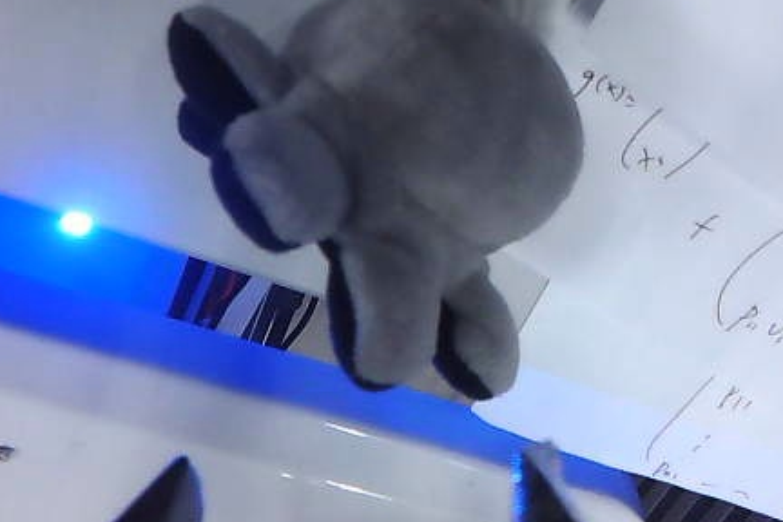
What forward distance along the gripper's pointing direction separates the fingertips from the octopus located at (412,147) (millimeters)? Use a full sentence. Counting only the direction the gripper points, the octopus located at (412,147) is ahead of the jaw tips by 47 millimeters.
